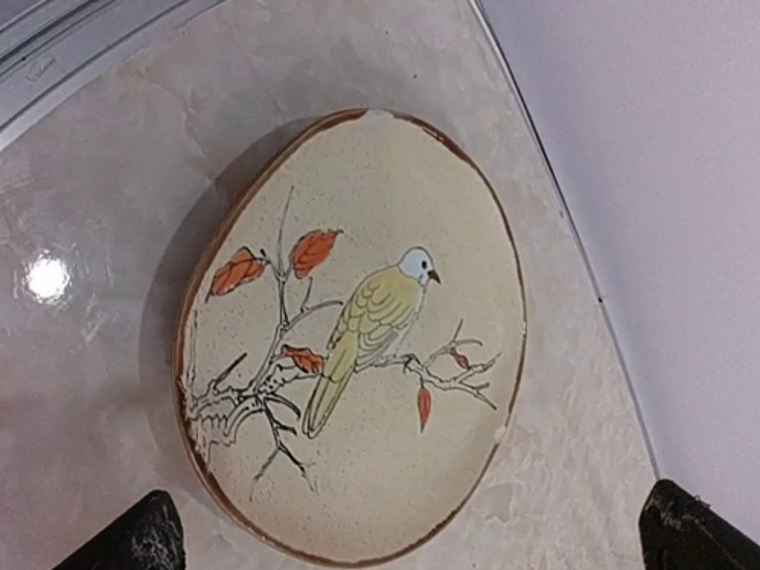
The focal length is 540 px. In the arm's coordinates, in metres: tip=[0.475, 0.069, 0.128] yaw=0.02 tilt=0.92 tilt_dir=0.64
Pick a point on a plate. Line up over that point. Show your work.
Plate: at (349, 345)
Spot straight below the gripper: (192, 421)
Error right in the picture ≈ 0.080 m
Error up in the picture ≈ 0.016 m
Picture right, in the arm's axes = (cos(yaw), sin(yaw)) = (cos(0.02), sin(0.02)) = (1.000, 0.020)
Picture up, in the arm's axes = (-sin(yaw), cos(yaw)) = (-0.020, 1.000)
Move = error right * picture right + error up * picture up = 0.080 * (1.000, 0.020) + 0.016 * (-0.020, 1.000) = (0.080, 0.018) m
Target = tip + move = (0.475, 0.069) + (0.080, 0.018) = (0.555, 0.087) m
Length of the move = sqrt(0.080^2 + 0.018^2) = 0.082 m
Already lined up (within 0.02 m)? 0.082 >= 0.02, so no
